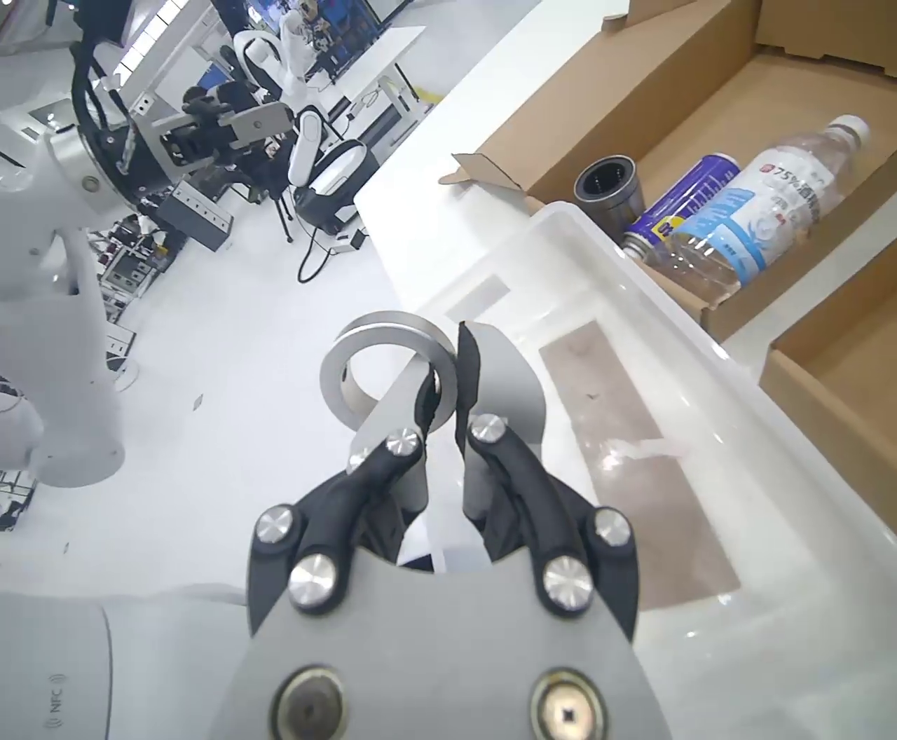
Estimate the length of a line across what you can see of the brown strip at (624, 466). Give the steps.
Physical size ≈ 21.2 cm
Edges: (559, 338), (692, 599)
Size in the image = √((692 - 559)² + (599 - 338)²) = 293 px
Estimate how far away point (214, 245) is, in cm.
439.0
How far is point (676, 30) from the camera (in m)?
0.322
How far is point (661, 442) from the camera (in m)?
0.239
